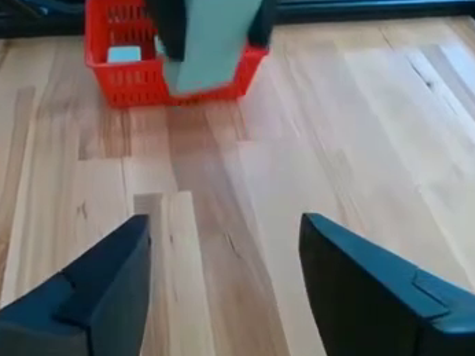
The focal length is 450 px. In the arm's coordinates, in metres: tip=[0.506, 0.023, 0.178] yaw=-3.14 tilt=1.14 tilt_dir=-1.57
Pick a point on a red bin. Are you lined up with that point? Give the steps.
Red bin: at (132, 72)
Spot straight below the gripper: below the picture
Gap right in the picture ≈ -0.058 m
Gap up in the picture ≈ 0.247 m
Picture right, in the arm's axes = (cos(yaw), sin(yaw)) = (cos(-3.14), sin(-3.14)) = (-1.000, -0.002)
Picture up, in the arm's axes = (-sin(yaw), cos(yaw)) = (0.002, -1.000)
Move = gap right × picture right + gap up × picture up = -0.058 × (-1.000, -0.002) + 0.247 × (0.002, -1.000) = (0.058, -0.247) m
Target = tip + move = (0.506, 0.023) + (0.058, -0.247) = (0.564, -0.224) m
Length of the move = √(0.058² + (-0.247)²) = 0.254 m
Lined up (within 0.02 m)? 0.254 ≥ 0.02, so no
